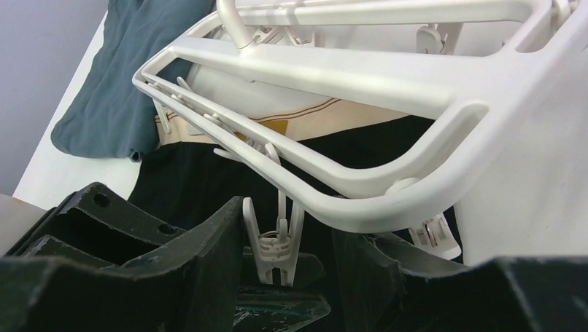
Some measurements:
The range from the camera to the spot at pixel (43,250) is 11.4 centimeters.
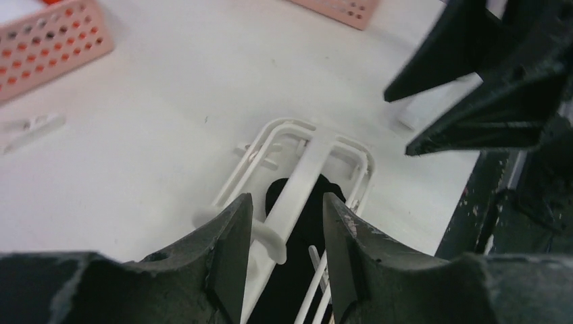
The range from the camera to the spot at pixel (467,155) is 38.9 centimeters.
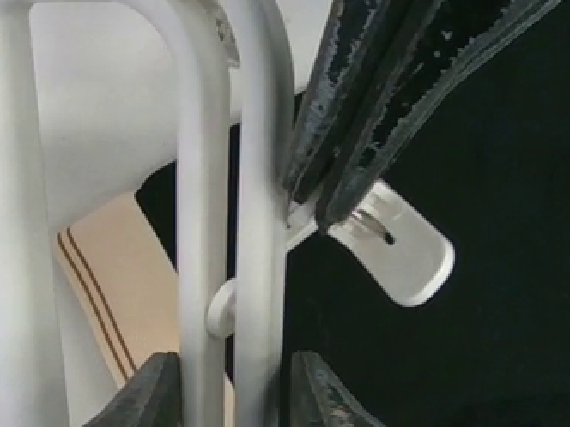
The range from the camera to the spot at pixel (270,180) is 12.6 centimeters.
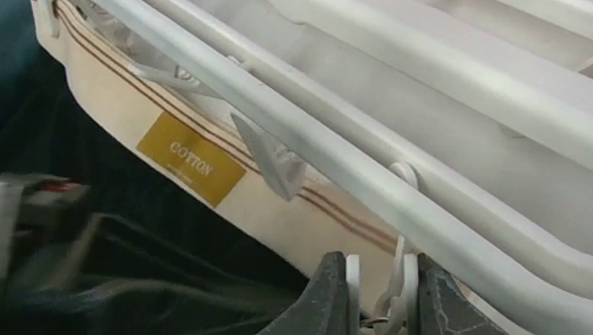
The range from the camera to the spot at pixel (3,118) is 36.3 centimeters.
